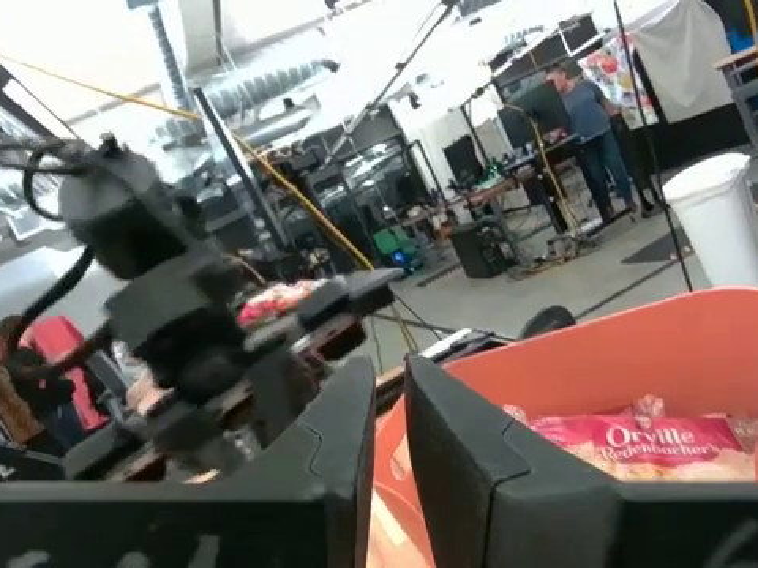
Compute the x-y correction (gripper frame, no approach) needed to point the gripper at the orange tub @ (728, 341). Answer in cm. The sideways and vertical offset from the gripper's axis to the orange tub @ (728, 341) is 25.9 cm right and 10.6 cm down.
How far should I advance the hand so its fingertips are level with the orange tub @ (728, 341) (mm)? Along the tool axis, the orange tub @ (728, 341) sits beyond the tool tip by 225 mm.
